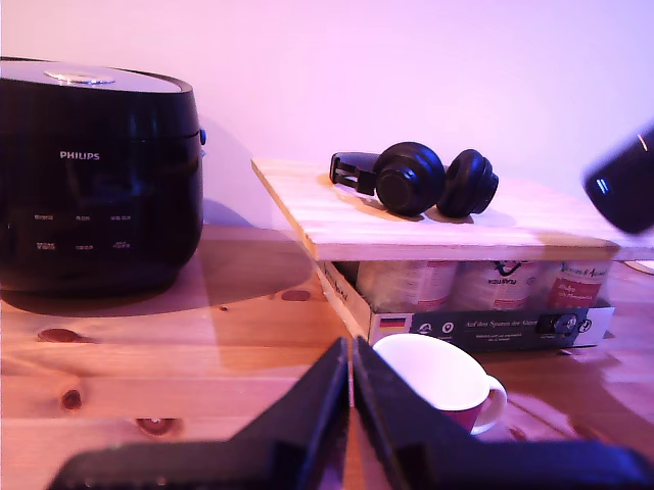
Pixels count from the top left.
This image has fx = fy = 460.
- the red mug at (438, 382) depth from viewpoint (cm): 32.2
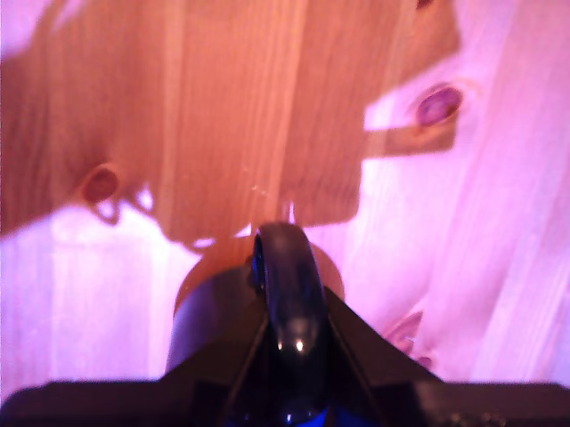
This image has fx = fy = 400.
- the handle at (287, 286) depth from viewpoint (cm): 10.0
